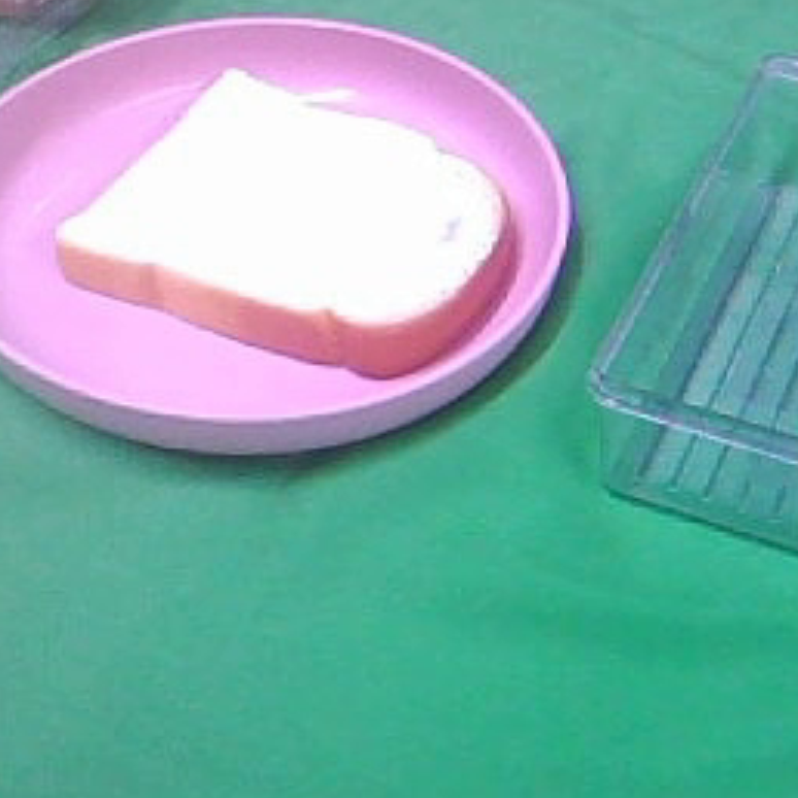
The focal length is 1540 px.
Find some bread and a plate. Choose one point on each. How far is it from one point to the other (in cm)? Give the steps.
Bread: at (298, 227), depth ~ 49.9 cm
Plate: at (134, 372), depth ~ 48.7 cm
Gap in the image plane ~ 6.9 cm
Depth gap = 49.9 - 48.7 = 1.2 cm
Straight-line distance = sqrt(gap in the image plane**2 + depth gap**2) = sqrt(6.9**2 + 1.2**2) = 7.0 cm
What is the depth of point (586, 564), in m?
0.451
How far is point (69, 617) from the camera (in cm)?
42.8
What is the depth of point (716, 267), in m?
0.540
